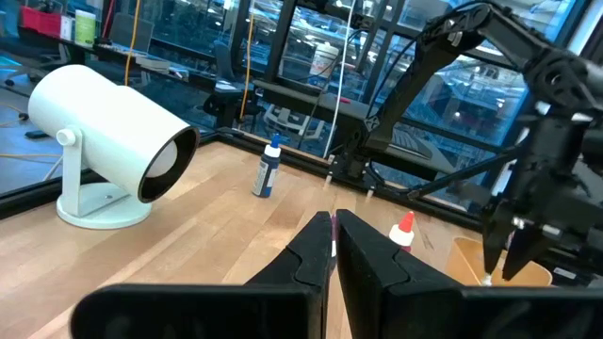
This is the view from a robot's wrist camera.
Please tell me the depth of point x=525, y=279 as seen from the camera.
Maybe 0.431 m.
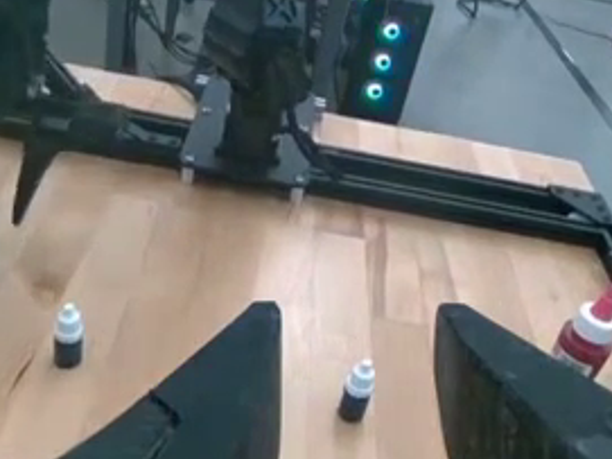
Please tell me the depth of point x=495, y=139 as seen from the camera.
Maybe 3.242 m.
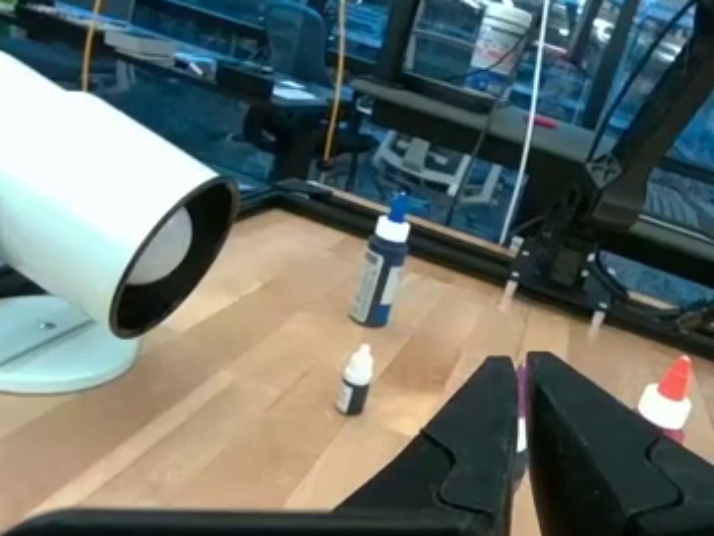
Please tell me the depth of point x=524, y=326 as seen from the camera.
Maybe 0.653 m.
